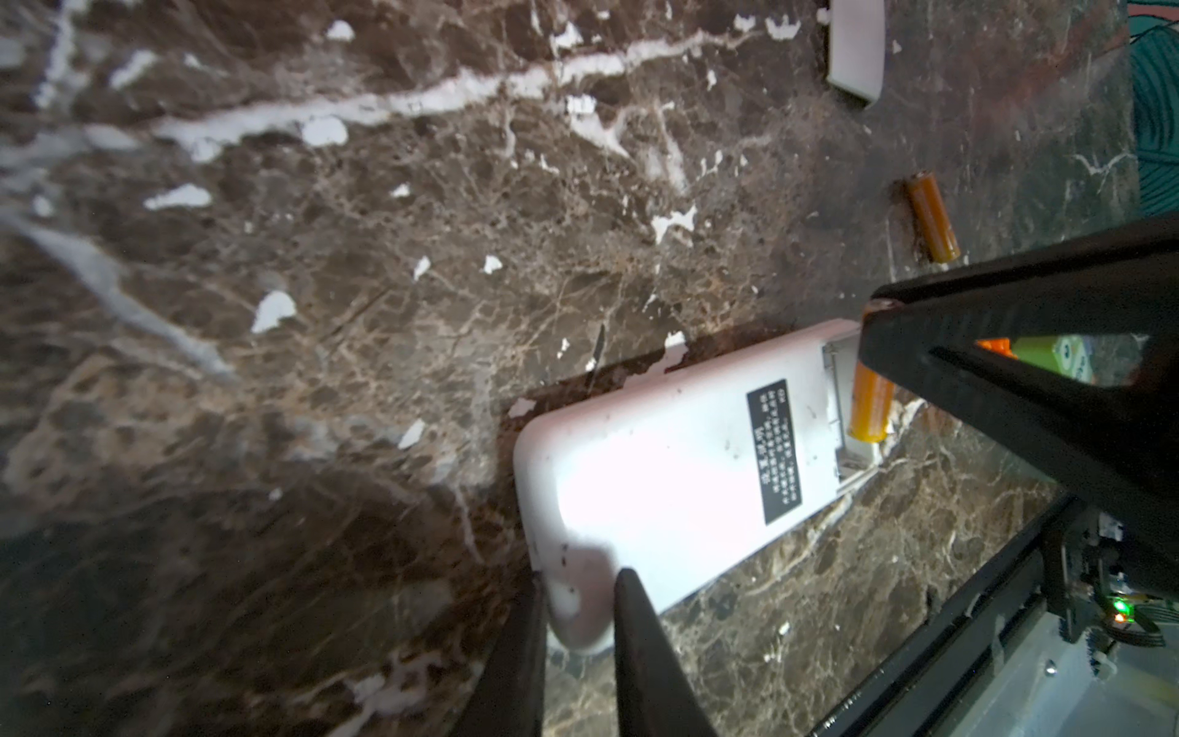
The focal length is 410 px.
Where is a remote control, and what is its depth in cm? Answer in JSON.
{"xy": [670, 465], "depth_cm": 10.3}
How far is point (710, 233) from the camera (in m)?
0.136
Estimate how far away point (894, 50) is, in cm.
19.5
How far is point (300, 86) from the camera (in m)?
0.083
